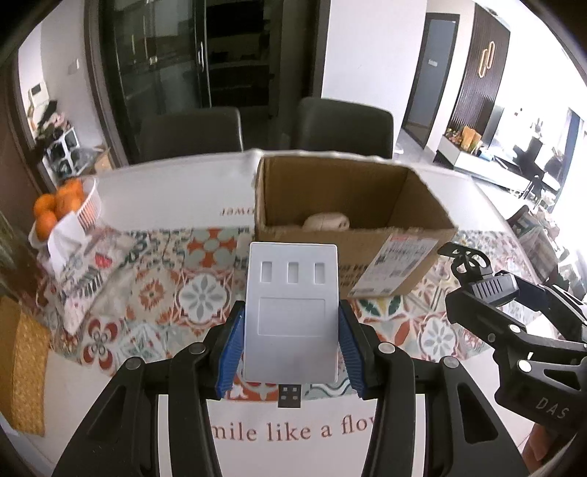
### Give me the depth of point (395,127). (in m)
1.315 m.

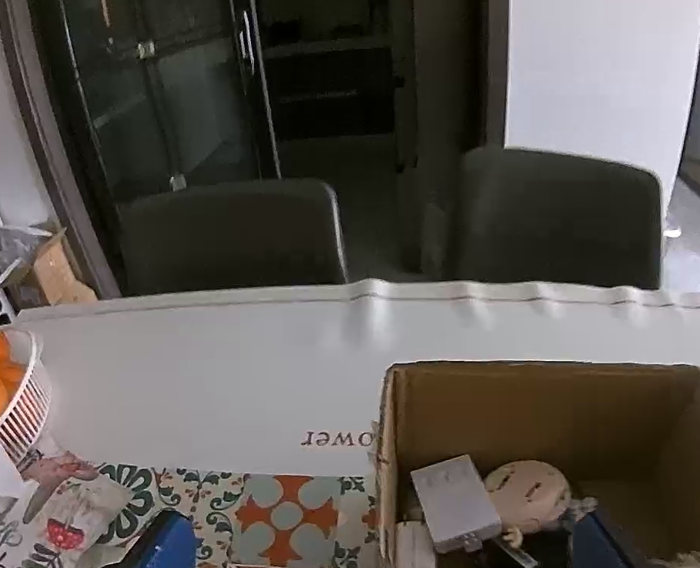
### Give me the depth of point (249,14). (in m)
1.252 m.

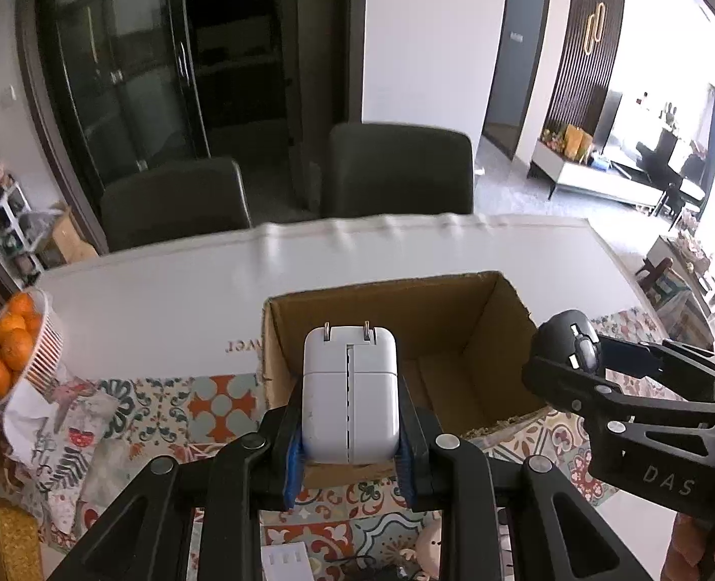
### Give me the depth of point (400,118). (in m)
1.227 m.

